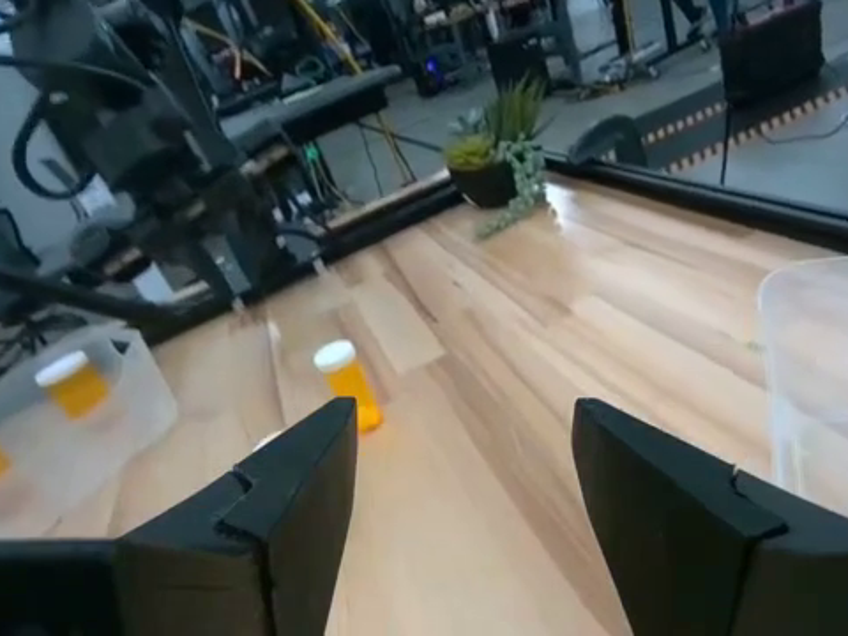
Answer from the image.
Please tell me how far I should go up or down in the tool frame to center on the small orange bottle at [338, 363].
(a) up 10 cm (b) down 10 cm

b

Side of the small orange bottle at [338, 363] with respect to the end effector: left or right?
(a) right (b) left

b

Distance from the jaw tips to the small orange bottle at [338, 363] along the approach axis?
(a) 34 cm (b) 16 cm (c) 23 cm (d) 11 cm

c

